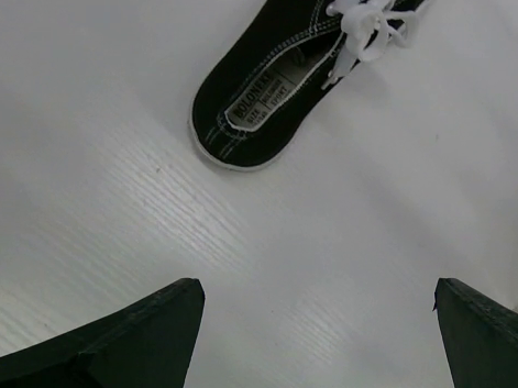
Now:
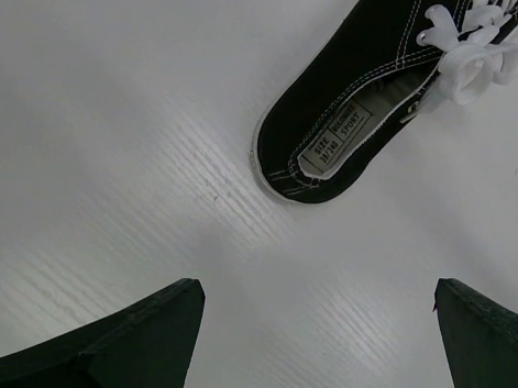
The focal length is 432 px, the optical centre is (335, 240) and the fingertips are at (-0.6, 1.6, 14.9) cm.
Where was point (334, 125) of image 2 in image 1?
[263, 97]
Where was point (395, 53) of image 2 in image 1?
[308, 23]
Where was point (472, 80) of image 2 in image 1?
[372, 36]
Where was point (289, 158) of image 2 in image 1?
[217, 114]
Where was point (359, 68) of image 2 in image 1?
[277, 39]
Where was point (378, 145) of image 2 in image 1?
[304, 109]
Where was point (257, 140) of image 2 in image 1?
[192, 112]
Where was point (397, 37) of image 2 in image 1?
[309, 11]
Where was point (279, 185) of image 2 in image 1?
[214, 147]
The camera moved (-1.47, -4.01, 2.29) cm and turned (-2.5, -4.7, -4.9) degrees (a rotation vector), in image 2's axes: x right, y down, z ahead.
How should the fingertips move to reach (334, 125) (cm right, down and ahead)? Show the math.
Match in image 1: (263, 97)
Lens distortion: small
Corrected for the turn = (263, 97) rotated by (2.5, 4.7, 4.9) degrees = (311, 73)
Disparity in y = 73 − 125 = -52 px
Pixels from centre = 73 − 240 = -167 px
Depth = (focal length × move down − pixels from centre × move ahead) ÷ disparity = (432 × (-4.01) − (-167) × 2.29) ÷ (-52) = (-1732.32 − (-382.43)) ÷ (-52) = -1349.89 ÷ (-52) = 26.0 cm
Right of the camera = (x − centre x) × depth ÷ focal length = (334 − 335) × 26.0 ÷ 432 = -0.1 cm
Down from the camera = (y − centre y) × depth ÷ focal length = (125 − 240) × 26.0 ÷ 432 = -6.9 cm
From the fingertips = (right, down, depth) − fingertips = (-0.1, -6.9, 26.0) − (-0.6, 1.6, 14.9) = (0.5, -8.5, 11.1) cm
Is that point where the fingertips would close? no
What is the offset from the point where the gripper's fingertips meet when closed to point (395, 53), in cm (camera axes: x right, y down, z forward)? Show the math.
Match in image 1: (308, 23)
Lens distortion: small
Corrected for the turn = (308, 23) rotated by (2.5, 4.7, 4.9) degrees = (363, -1)
Disparity in y = -1 − 53 = -54 px
Pixels from centre = -1 − 240 = -241 px
Depth = (focal length × move down − pixels from centre × move ahead) ÷ disparity = (432 × (-4.01) − (-241) × 2.29) ÷ (-54) = (-1732.32 − (-551.89)) ÷ (-54) = -1180.43 ÷ (-54) = 21.9 cm
Right of the camera = (x − centre x) × depth ÷ focal length = (395 − 335) × 21.9 ÷ 432 = 3.0 cm
Down from the camera = (y − centre y) × depth ÷ focal length = (53 − 240) × 21.9 ÷ 432 = -9.5 cm
From the fingertips = (right, down, depth) − fingertips = (3.0, -9.5, 21.9) − (-0.6, 1.6, 14.9) = (3.6, -11.1, 7.0) cm
Is that point where the fingertips would close? no
